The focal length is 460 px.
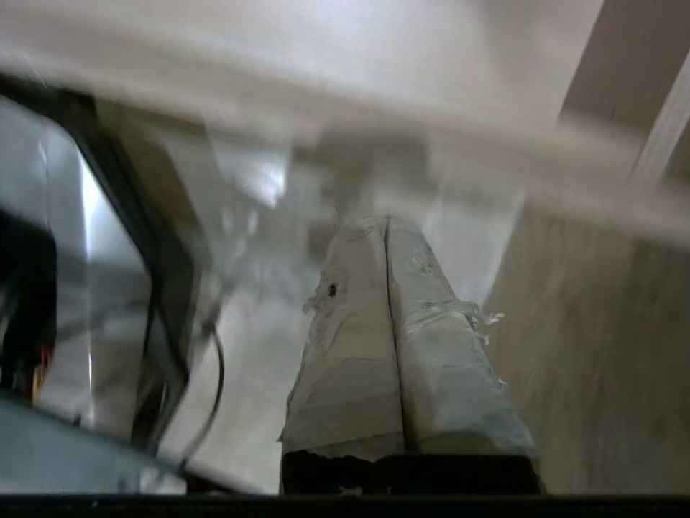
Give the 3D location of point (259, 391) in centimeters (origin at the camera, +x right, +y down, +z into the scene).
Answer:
(-14.3, 22.0, 76.8)

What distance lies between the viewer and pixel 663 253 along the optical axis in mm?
387

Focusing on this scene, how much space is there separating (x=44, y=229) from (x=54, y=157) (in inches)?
2.72

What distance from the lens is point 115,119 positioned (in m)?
0.619

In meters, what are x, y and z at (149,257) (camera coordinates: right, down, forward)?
(-0.196, -0.001, 0.462)

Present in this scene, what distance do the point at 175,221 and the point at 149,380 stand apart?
24.0 cm

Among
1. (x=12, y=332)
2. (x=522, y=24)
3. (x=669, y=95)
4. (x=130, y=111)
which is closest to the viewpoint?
(x=669, y=95)

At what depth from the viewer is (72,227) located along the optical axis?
16.52 inches

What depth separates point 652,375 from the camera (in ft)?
1.221

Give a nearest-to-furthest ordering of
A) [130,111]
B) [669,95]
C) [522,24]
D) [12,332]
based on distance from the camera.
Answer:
1. [669,95]
2. [522,24]
3. [12,332]
4. [130,111]

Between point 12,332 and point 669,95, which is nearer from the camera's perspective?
point 669,95

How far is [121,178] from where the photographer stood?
0.444 metres

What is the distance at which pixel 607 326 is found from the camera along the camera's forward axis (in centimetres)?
43.6

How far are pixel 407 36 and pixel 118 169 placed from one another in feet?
0.967

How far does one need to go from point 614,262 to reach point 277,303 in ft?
1.510

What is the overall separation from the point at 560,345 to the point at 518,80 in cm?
28.7

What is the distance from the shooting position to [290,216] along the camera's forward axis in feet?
2.180

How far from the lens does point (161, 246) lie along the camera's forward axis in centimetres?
49.4

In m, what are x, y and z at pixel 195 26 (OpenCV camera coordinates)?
(-0.113, -0.176, 0.350)

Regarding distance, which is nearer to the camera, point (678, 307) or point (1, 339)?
point (678, 307)

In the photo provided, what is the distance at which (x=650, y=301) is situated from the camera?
15.35 inches

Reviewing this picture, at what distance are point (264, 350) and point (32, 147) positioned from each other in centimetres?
44.7

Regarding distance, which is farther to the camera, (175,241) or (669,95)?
(175,241)
